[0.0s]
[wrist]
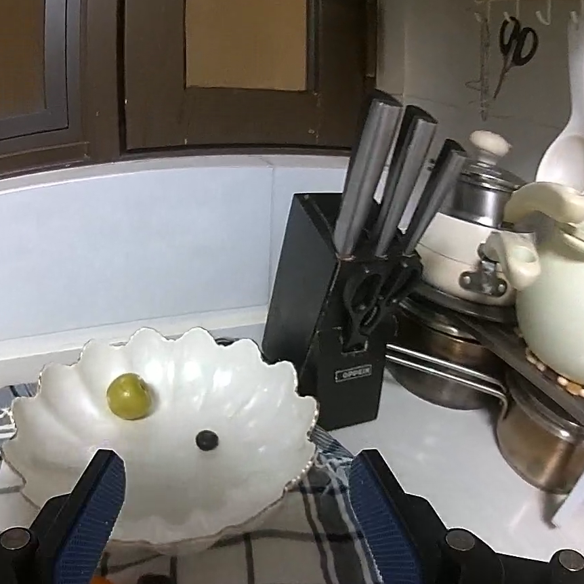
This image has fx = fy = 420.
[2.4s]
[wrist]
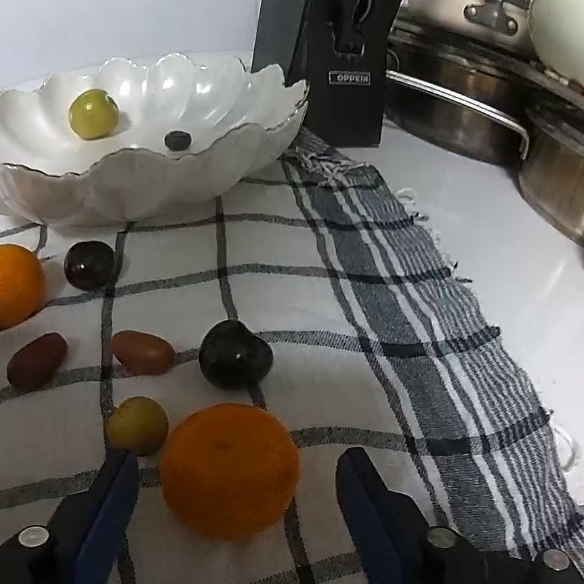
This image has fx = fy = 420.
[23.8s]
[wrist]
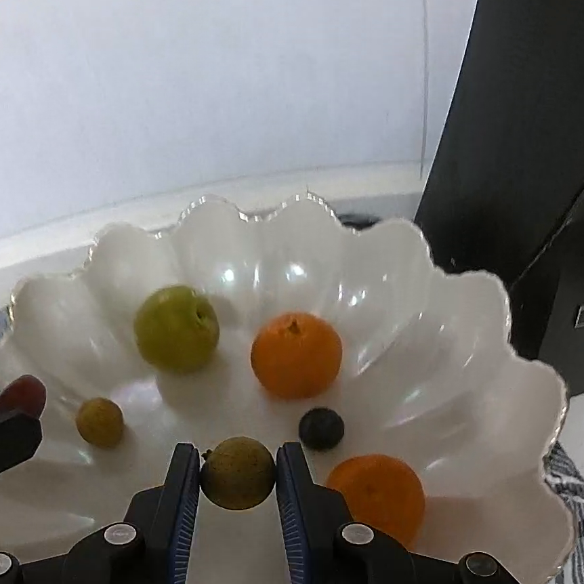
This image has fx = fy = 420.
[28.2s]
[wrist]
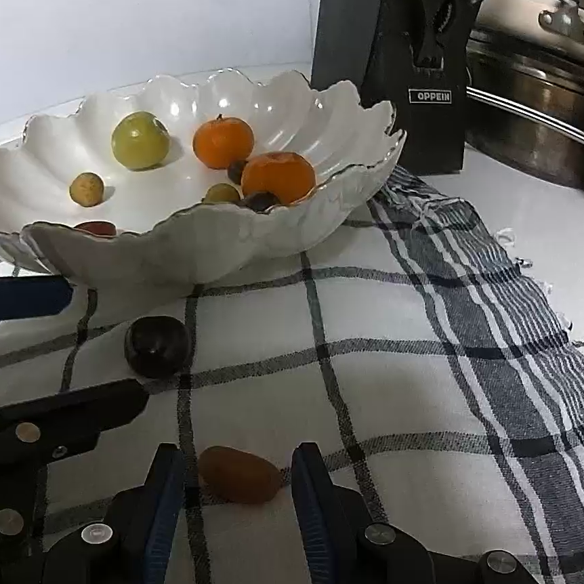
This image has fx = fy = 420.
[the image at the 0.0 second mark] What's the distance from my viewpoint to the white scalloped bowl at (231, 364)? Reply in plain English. The white scalloped bowl at (231, 364) lies at roughly 45.9 centimeters from the camera.
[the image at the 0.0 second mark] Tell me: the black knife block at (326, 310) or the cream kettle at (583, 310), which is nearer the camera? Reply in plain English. Out of the black knife block at (326, 310) and the cream kettle at (583, 310), closest to the camera is the cream kettle.
